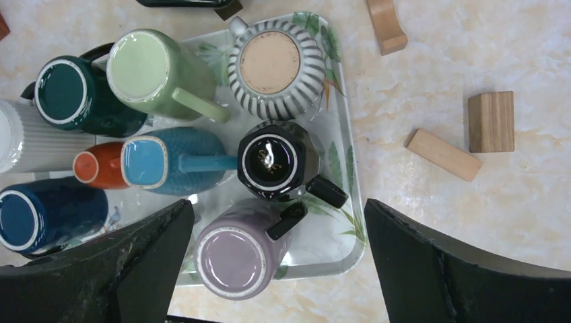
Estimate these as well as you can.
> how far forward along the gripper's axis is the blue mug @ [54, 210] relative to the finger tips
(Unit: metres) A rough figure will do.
Roughly 0.10 m
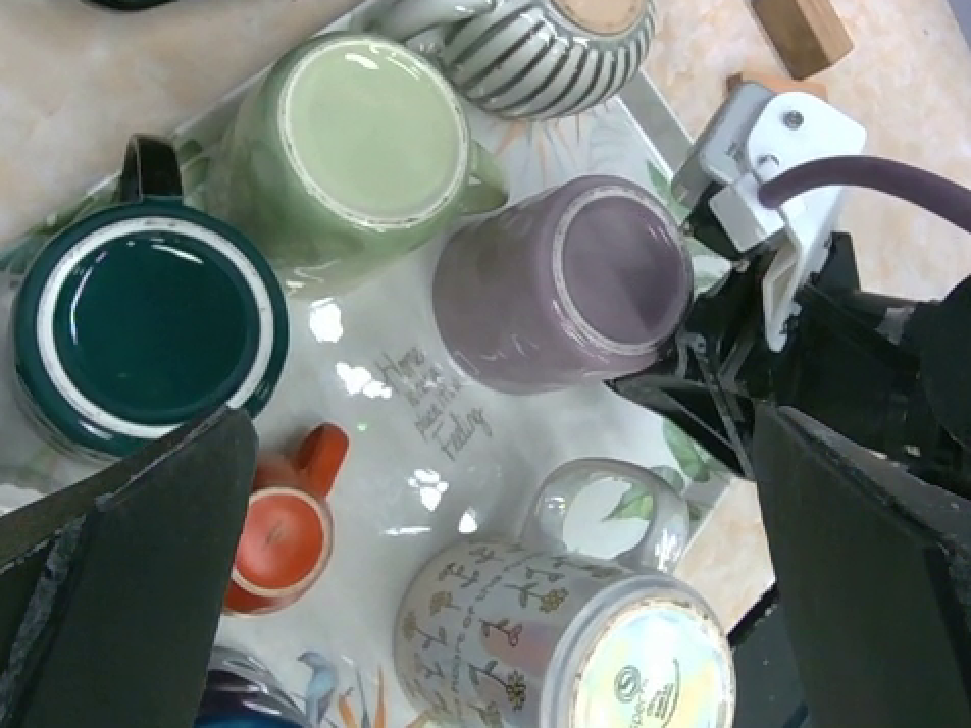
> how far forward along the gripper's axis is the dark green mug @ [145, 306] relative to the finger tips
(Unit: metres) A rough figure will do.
Roughly 0.10 m
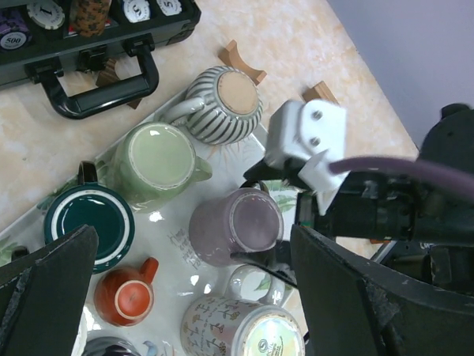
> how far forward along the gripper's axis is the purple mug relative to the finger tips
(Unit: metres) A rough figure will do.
Roughly 0.13 m
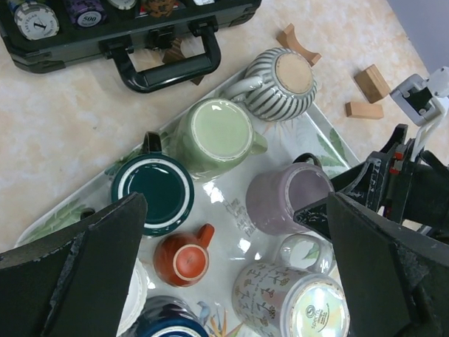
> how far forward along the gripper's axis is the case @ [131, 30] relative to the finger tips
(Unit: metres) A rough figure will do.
Roughly 0.28 m
